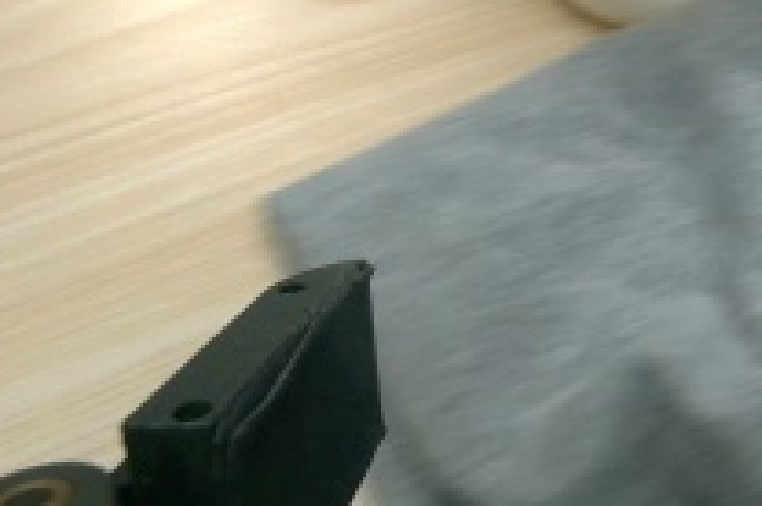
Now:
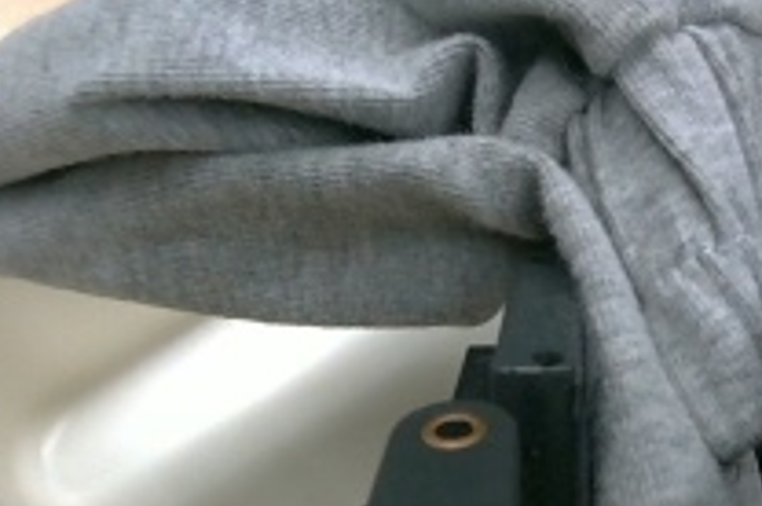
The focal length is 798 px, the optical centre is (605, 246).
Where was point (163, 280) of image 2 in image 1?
out of view
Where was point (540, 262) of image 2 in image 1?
out of view
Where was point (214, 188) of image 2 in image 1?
out of view
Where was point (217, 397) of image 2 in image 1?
out of view
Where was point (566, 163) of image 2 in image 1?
out of view
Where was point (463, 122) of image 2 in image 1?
out of view
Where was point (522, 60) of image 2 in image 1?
out of view
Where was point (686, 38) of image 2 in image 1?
out of view
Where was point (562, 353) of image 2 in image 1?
on the gripper
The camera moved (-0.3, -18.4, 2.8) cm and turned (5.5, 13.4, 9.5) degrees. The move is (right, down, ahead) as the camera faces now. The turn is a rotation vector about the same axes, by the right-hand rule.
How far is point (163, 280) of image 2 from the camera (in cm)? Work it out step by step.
In image 1: out of view, so can't triangulate
Depth ≈ 11.2 cm
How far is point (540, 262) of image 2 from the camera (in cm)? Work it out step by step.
In image 1: out of view, so can't triangulate
Depth ≈ 10.7 cm
